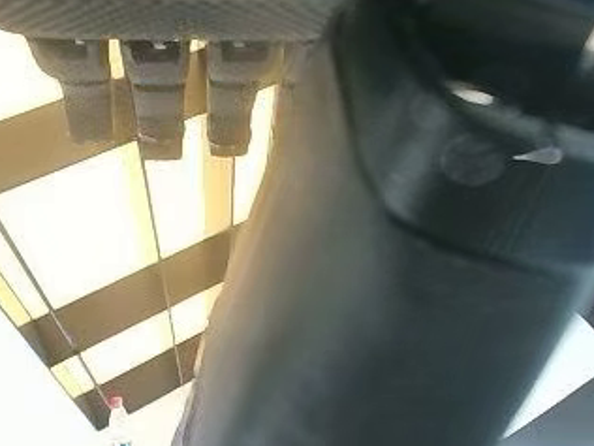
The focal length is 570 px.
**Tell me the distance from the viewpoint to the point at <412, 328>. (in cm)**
I'd estimate 6.3 cm.

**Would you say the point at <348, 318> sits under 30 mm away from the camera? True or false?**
False.

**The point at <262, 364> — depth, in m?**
About 0.072 m from the camera.

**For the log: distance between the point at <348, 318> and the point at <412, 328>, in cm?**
My estimate is 0.7 cm.

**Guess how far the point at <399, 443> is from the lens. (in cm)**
7.4 cm from the camera.

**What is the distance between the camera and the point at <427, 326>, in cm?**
Looks like 6.3 cm.

